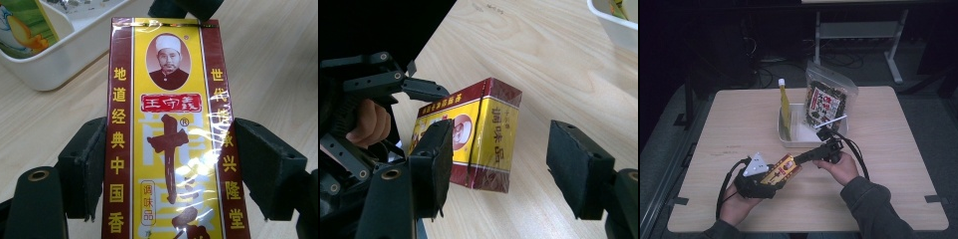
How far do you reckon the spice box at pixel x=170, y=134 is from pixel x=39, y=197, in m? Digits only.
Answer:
0.048
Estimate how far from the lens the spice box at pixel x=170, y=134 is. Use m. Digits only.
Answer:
0.084
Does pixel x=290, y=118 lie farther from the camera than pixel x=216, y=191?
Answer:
Yes
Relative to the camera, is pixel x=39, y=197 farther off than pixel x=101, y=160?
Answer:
No
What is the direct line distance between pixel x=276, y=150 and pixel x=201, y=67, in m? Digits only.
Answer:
0.046
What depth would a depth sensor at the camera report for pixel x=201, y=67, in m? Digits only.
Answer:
0.095
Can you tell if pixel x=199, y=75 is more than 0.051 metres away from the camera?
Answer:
Yes
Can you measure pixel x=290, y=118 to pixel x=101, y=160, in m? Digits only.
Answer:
0.196
